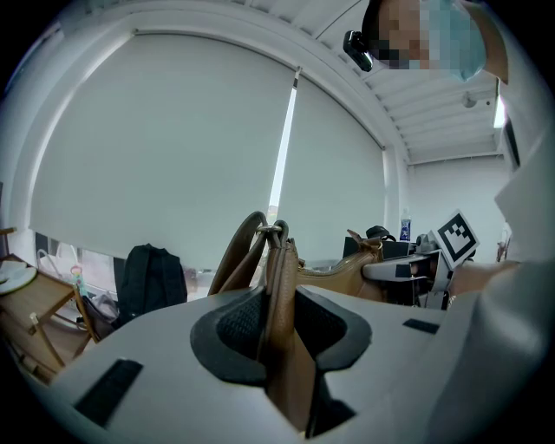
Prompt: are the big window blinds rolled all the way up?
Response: No, they're mostly down.

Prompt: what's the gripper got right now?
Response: A brown leather strap or handle is between its black fingers.

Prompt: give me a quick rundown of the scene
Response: It's a fisheye view of a white tabletop in a bright room, with big pale roller blinds across the back. There's brown leather in the middle, a dark backpack and a wooden chair or small table to the left, and a person in a face mask at the upper right. A black-and-white square marker is also visible on the right.

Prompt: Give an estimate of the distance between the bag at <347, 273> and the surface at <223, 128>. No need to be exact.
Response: 89 centimeters

